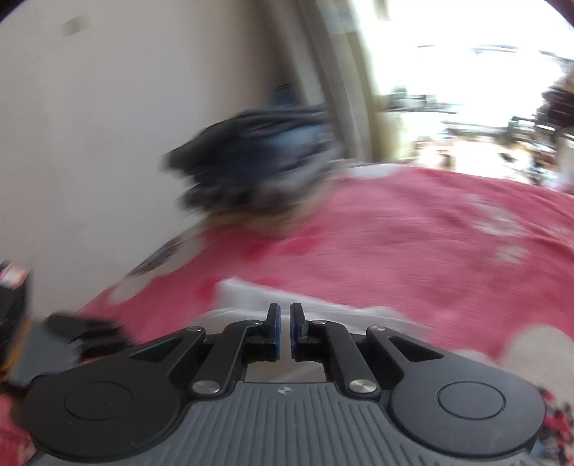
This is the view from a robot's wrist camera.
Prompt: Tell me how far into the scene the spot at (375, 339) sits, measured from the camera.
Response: 0.079 meters

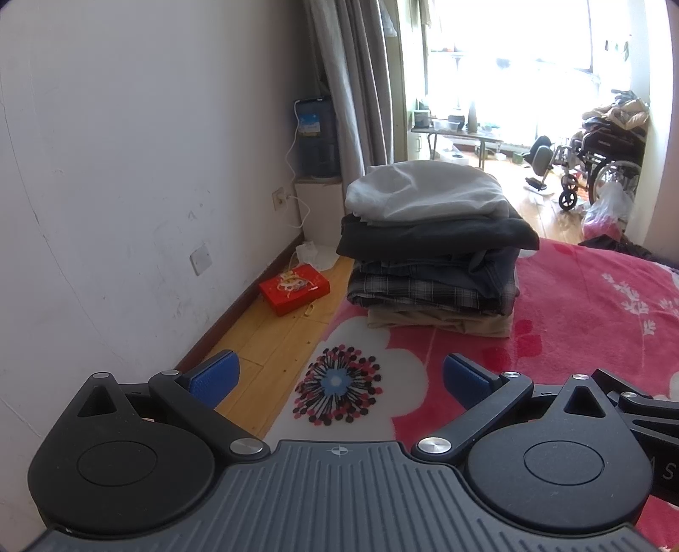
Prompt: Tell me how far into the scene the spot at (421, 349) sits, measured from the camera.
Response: 0.346 meters

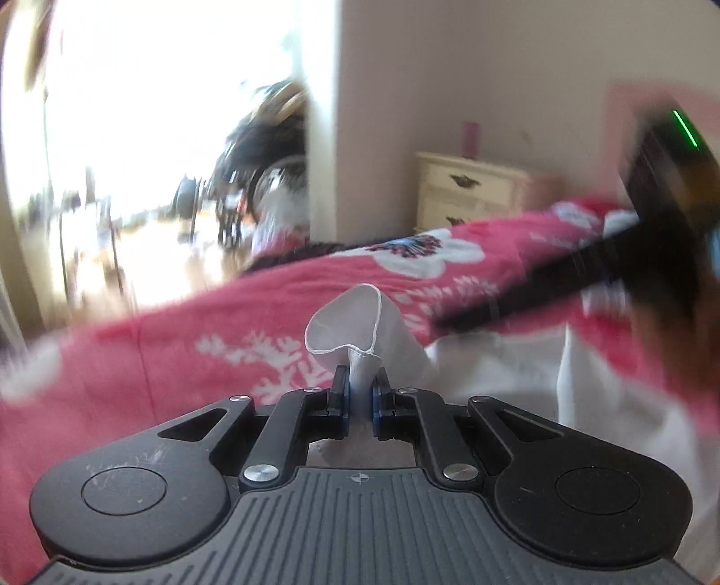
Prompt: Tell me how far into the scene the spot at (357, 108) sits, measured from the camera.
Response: 1.284 meters

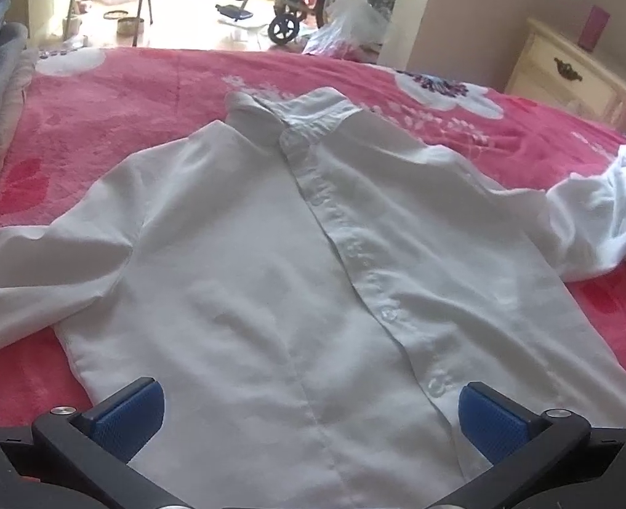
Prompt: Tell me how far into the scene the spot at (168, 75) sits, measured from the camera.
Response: 0.529 meters

